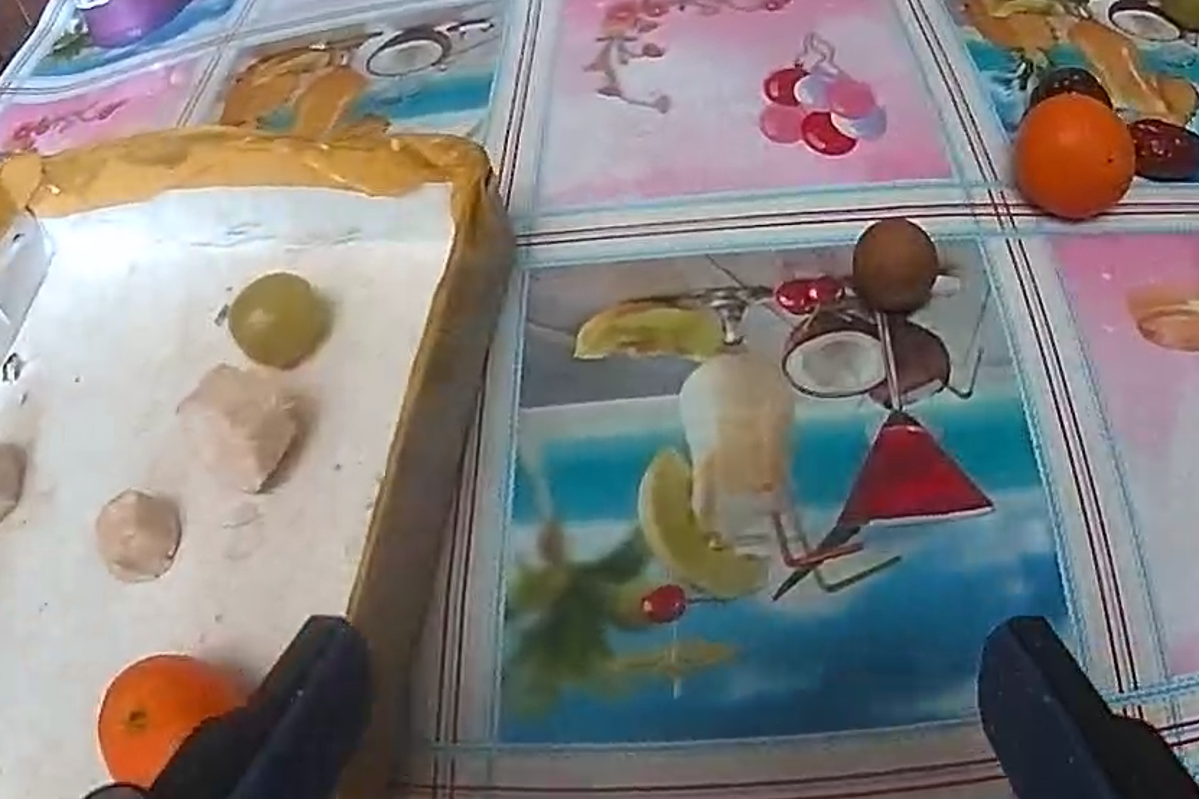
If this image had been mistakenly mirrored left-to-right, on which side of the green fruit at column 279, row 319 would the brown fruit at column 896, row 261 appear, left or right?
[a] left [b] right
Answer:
[a] left
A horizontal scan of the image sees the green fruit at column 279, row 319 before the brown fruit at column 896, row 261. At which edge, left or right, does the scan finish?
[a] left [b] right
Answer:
[b] right
